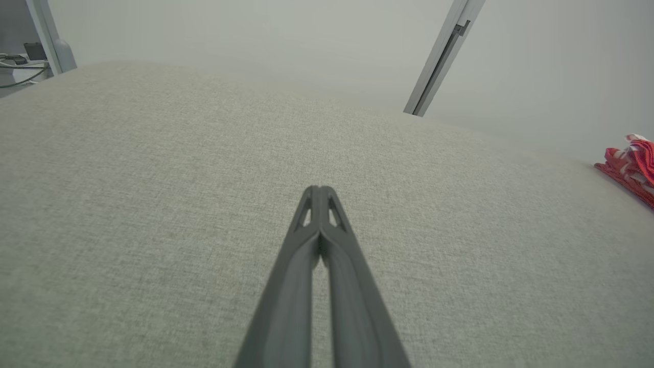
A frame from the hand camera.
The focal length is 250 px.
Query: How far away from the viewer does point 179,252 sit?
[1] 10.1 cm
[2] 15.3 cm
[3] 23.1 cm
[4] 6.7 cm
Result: 2
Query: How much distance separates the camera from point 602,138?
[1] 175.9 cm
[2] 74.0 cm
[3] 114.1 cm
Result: 2
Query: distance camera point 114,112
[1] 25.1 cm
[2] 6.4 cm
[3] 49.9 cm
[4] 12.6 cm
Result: 1
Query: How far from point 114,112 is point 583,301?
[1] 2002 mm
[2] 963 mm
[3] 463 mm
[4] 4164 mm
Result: 3
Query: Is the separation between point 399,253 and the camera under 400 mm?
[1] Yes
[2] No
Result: 1
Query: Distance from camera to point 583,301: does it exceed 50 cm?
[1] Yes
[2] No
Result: 2
